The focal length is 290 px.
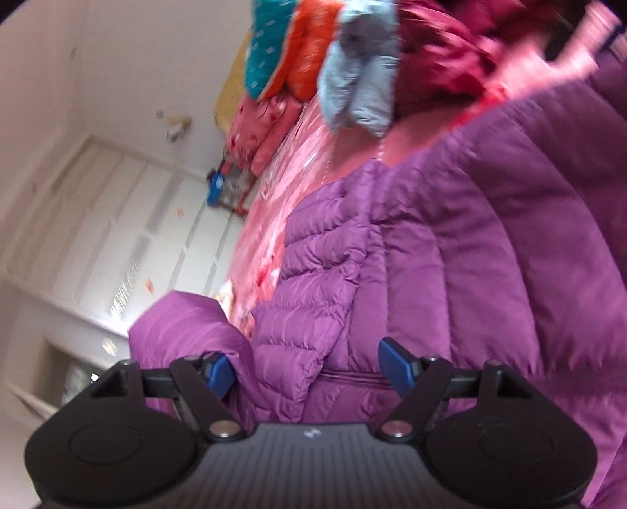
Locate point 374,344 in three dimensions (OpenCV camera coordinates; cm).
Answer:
(4.9, 5.5, 21.9)

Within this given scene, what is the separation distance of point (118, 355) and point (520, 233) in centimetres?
275.9

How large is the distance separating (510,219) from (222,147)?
93.44 inches

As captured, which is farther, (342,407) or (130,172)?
(130,172)

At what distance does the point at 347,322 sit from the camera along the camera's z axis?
0.267m

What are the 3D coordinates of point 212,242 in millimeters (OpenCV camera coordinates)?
(-845, -263, 2400)

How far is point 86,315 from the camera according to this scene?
171.5cm

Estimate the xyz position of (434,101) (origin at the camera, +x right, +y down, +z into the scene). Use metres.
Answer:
(0.155, -0.216, 0.299)

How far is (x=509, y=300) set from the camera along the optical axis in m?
0.134

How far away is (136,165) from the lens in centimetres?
220.1

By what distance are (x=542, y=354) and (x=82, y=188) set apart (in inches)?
112.42

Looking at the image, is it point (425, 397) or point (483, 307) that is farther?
point (483, 307)

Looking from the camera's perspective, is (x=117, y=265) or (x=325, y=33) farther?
(x=117, y=265)

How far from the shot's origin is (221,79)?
158.6 centimetres

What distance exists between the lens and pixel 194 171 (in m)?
2.411

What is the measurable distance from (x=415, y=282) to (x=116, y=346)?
2.663 meters

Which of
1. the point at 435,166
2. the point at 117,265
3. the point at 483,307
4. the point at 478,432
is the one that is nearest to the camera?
the point at 478,432

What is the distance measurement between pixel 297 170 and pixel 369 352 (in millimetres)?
702

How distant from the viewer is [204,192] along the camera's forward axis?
248.1 centimetres

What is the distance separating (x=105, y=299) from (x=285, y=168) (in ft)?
5.762

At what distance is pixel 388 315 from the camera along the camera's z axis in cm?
22.2

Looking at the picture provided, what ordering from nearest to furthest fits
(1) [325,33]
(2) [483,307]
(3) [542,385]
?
(3) [542,385] < (2) [483,307] < (1) [325,33]

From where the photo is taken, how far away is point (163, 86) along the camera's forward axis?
161.5 centimetres
